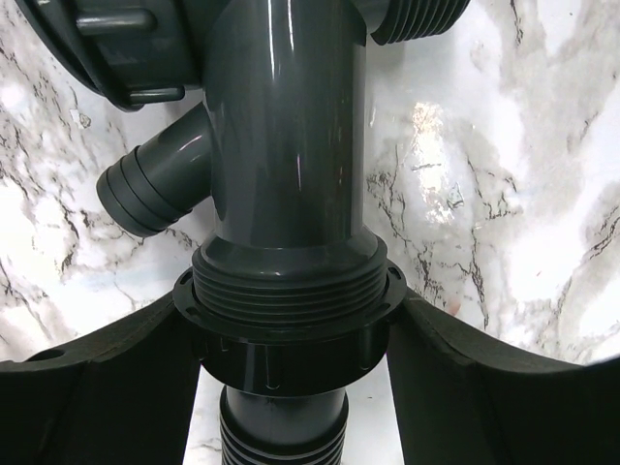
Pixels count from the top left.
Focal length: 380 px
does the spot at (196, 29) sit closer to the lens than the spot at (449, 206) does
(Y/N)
Y
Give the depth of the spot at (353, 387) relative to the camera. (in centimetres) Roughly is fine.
around 18cm
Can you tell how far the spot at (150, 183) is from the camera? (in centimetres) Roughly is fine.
around 10cm
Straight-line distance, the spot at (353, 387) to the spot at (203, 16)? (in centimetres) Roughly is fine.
around 16cm
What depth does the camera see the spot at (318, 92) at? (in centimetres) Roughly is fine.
around 9cm
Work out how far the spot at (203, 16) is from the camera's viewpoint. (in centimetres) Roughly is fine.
around 8cm
